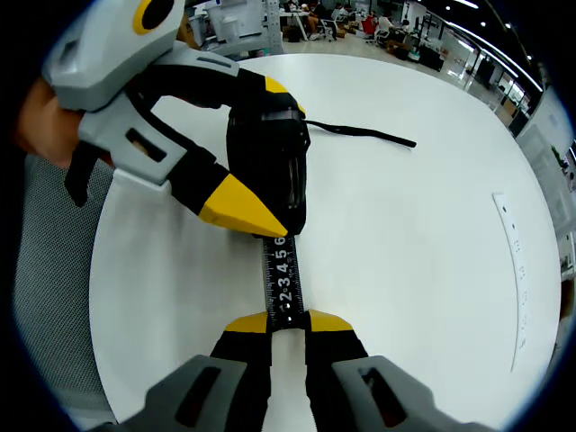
(1) Would you say the blade near (282, 269) sits under 3 inches away from the camera?
Solution: no
(2) Depth to the black tape measure near (267, 171), please. Report lengths in inches. Tell me briefly.
Solution: In this image, the depth of the black tape measure near (267, 171) is roughly 3.8 inches.
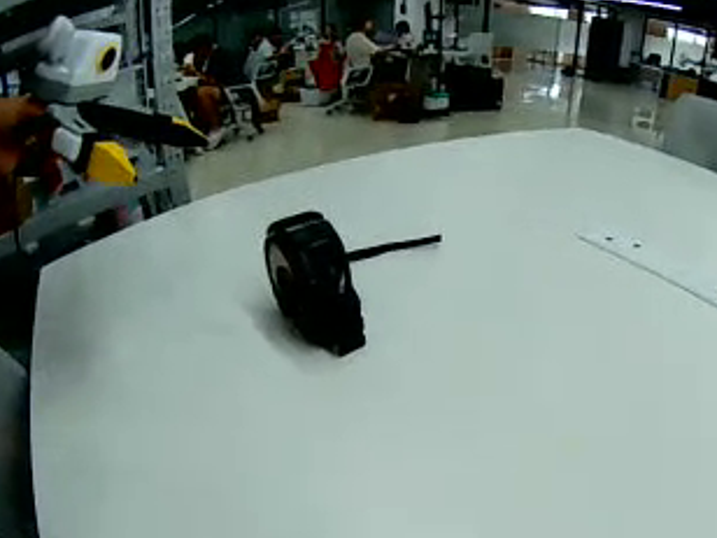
(3) Would you say the tape measure near (315, 275) sits under 6.9 inches away from the camera?
Solution: no
(4) Depth to the spot at (708, 231), please. Report lengths in inches. Tell me briefly.
Solution: In this image, the depth of the spot at (708, 231) is roughly 21.8 inches.
